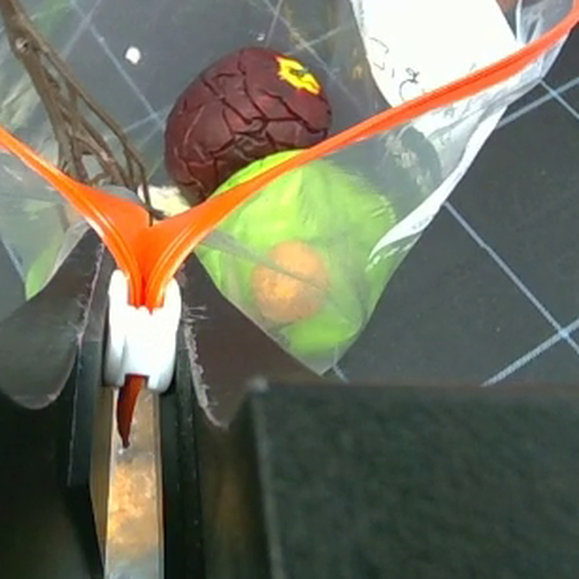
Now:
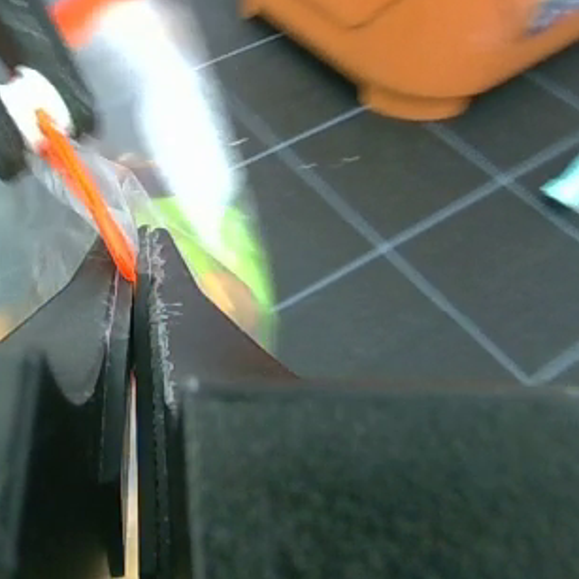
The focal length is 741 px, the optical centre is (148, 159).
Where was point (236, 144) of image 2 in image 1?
[255, 40]
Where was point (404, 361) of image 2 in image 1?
[431, 299]
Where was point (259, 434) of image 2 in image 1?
on the gripper
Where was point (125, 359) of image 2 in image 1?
on the gripper
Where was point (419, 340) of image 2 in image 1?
[448, 277]
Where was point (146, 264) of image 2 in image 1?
moved
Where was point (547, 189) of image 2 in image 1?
out of view
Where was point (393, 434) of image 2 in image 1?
on the gripper
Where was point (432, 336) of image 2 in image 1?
[463, 273]
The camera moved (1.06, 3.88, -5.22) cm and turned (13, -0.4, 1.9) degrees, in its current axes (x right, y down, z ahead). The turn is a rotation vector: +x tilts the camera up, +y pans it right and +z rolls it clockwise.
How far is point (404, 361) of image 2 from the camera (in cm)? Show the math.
In image 1: (431, 299)
Lens distortion: small
Corrected for the turn = (431, 299) rotated by (-13, 0.4, -1.9) degrees = (465, 474)
Disparity in y = 474 - 361 = 113 px
Pixels from centre = 474 - 159 = 315 px
Depth = (focal length * move down - pixels from centre * move ahead) / disparity = (741 * 3.88 - 315 * (-5.22)) / 113 = (2875.08 - (-1644.3)) / 113 = 4519.38 / 113 = 40.0 cm
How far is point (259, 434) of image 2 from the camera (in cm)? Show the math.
In image 1: it moves with the camera, so can't triangulate
Depth ≈ 3.2 cm
